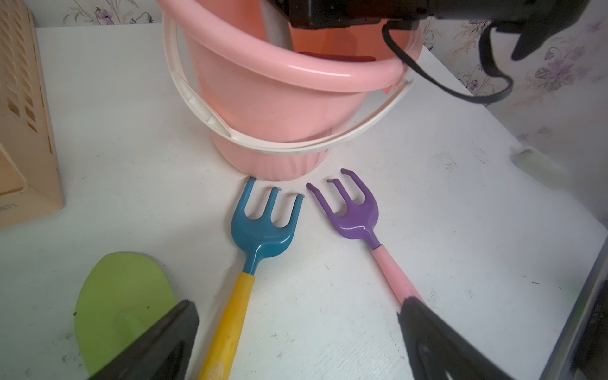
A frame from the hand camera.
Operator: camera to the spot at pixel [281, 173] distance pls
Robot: 25.9 cm
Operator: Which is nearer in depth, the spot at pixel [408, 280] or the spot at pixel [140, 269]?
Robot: the spot at pixel [140, 269]
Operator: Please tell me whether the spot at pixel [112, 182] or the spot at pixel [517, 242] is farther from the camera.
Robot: the spot at pixel [517, 242]
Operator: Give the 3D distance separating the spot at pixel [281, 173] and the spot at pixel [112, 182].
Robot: 18.8 cm
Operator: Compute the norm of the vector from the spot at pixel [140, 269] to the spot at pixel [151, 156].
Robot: 12.6 cm
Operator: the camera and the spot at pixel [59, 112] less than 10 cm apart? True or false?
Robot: false
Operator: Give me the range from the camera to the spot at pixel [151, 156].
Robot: 26.2 cm
